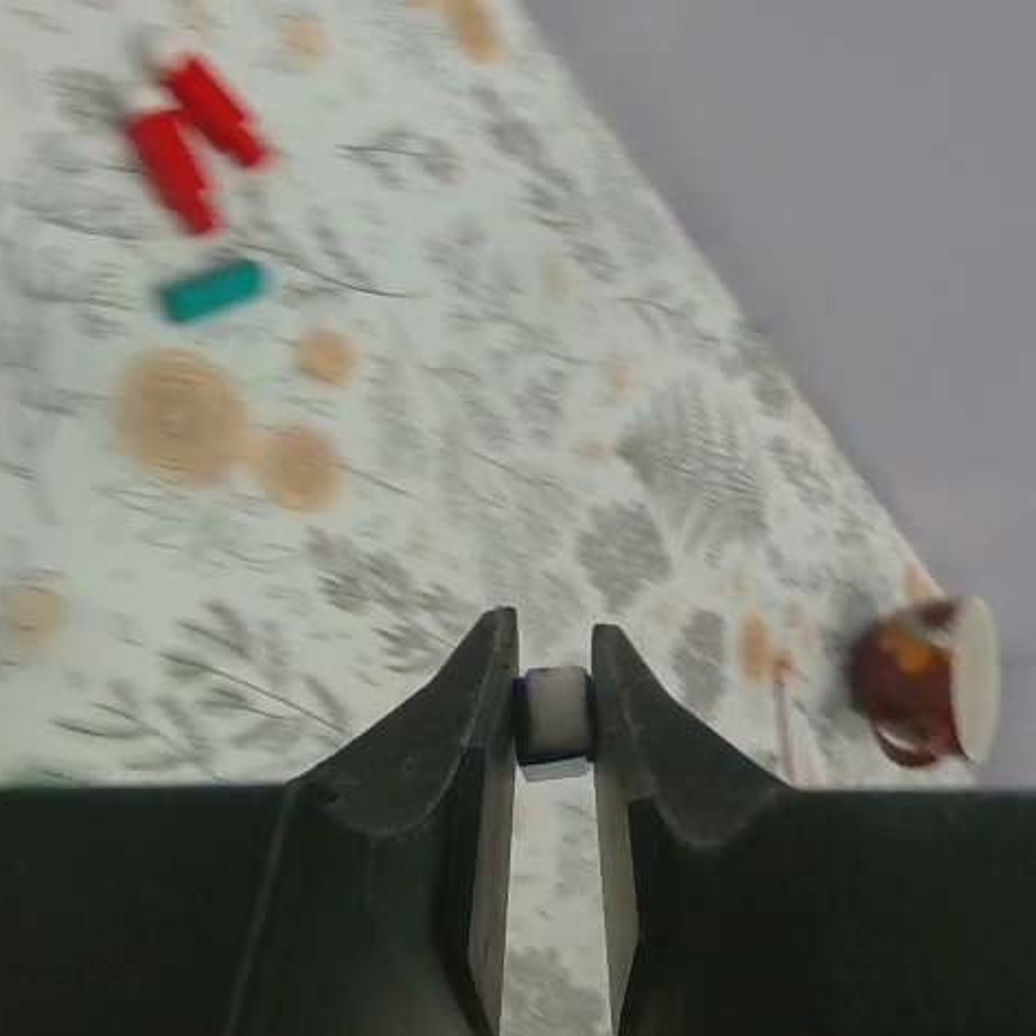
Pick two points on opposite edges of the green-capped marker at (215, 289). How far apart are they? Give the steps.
Real size ≈ 3.1 cm
Edges: (163, 308), (264, 272)
Size in pixels = √((264 - 163)² + (308 - 272)²) = 107 px
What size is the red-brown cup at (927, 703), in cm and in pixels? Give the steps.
Real size ≈ 10.8 cm
Edges: (919, 604), (932, 764)
Size in pixels = √((932 - 919)² + (764 - 604)²) = 161 px
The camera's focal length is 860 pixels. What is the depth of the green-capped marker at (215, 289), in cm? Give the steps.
Depth = focal length × real size / size in pixels = 860 × 3.1 / 107 = 24.9 cm
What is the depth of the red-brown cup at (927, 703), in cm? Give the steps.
Depth = focal length × real size / size in pixels = 860 × 10.8 / 161 = 57.7 cm
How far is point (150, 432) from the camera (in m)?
0.239
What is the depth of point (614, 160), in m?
0.416
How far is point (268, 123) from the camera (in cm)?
27.1
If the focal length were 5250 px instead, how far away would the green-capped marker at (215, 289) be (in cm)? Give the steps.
Depth = focal length × real size / size in pixels = 5250 × 3.1 / 107 = 152.1 cm
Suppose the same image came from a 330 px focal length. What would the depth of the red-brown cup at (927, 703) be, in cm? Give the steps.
Depth = focal length × real size / size in pixels = 330 × 10.8 / 161 = 22.1 cm
